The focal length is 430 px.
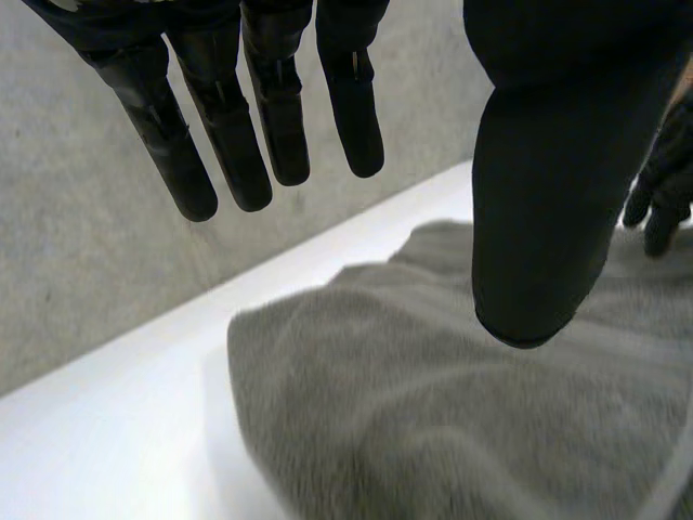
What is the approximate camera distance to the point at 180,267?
69.7cm

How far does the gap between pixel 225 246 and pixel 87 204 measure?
0.703 feet

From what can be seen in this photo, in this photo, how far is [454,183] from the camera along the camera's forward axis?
883 millimetres

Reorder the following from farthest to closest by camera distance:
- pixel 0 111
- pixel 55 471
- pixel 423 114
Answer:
pixel 423 114
pixel 0 111
pixel 55 471

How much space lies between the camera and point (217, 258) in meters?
0.727

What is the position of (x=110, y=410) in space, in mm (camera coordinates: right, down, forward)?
(-274, 170, 488)

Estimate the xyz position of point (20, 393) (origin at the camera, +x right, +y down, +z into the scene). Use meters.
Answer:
(-0.451, 0.180, 0.581)

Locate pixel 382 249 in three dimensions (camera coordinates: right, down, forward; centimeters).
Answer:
(5.7, -2.3, 69.0)

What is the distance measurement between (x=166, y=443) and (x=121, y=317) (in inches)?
12.03

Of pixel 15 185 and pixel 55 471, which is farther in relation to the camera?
pixel 15 185

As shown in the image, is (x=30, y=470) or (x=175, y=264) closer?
(x=30, y=470)

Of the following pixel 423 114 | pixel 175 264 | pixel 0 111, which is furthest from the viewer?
pixel 423 114

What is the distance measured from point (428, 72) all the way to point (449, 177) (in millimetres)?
231

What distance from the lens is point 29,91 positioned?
56.7 cm

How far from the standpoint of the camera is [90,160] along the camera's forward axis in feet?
2.009

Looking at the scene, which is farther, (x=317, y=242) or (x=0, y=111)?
(x=317, y=242)

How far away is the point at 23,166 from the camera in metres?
0.573

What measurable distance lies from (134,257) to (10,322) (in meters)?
0.181

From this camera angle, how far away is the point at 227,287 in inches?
28.04

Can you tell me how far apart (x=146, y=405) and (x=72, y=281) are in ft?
0.855

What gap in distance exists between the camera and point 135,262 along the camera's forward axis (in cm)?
66.1

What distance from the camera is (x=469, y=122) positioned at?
3.277 feet

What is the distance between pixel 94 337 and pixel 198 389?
267mm
